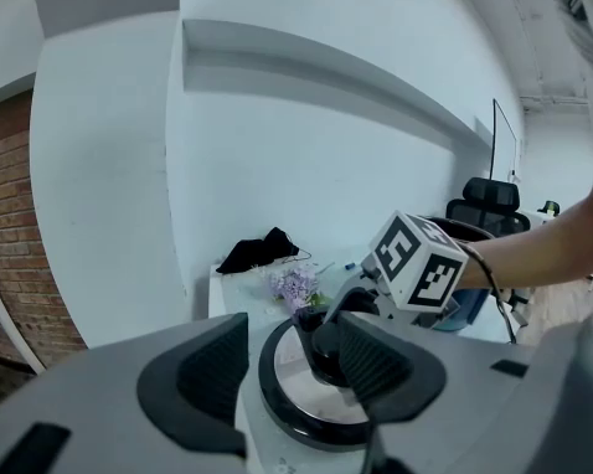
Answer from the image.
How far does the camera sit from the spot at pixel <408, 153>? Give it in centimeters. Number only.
87.8
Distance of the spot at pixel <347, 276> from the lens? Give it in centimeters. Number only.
59.8
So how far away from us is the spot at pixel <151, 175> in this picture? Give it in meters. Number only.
0.341
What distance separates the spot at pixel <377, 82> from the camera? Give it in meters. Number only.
0.597
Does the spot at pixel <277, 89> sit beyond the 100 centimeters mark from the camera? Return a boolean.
false
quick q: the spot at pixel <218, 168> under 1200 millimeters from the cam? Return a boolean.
true
